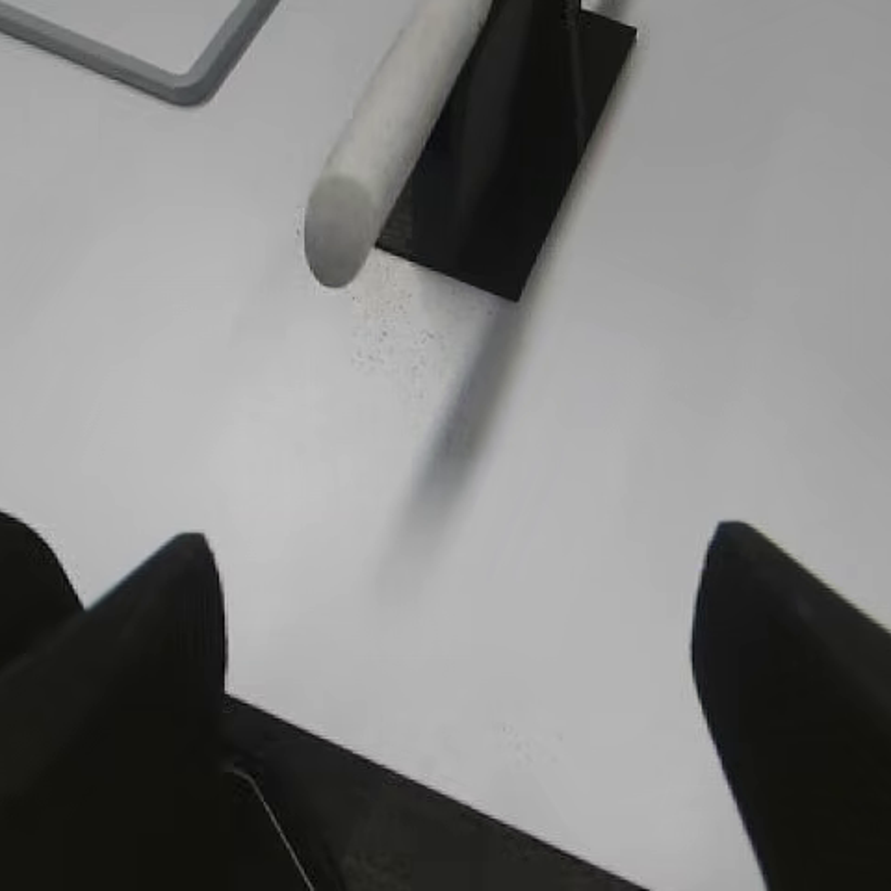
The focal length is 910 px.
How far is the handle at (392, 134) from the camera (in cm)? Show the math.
True span ≈ 2.1 cm
Edge pixels: (353, 115), (421, 149)
Span in pixels = √((421 − 353)² + (149 − 115)²) = 76 px
Depth = focal length × true span / span in pixels = 910 × 2.1 / 76 = 25.1 cm
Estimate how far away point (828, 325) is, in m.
0.387
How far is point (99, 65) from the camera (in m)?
0.407
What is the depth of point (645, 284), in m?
0.389
